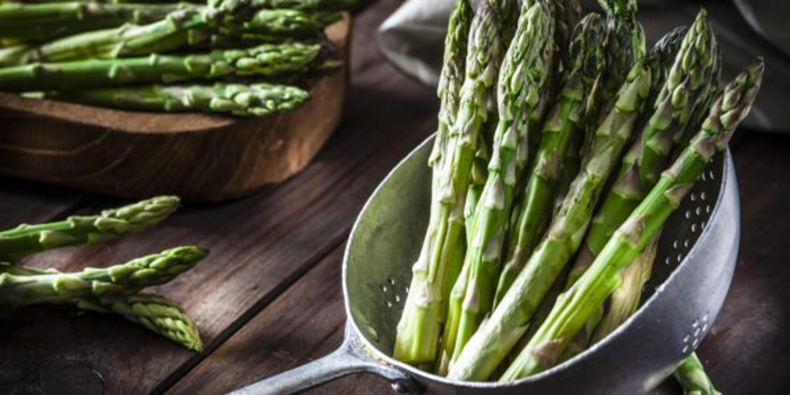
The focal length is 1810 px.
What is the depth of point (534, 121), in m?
0.840
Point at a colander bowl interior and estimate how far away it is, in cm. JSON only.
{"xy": [403, 242], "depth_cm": 88.4}
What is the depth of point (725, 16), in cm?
101.5
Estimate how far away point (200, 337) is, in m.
0.896
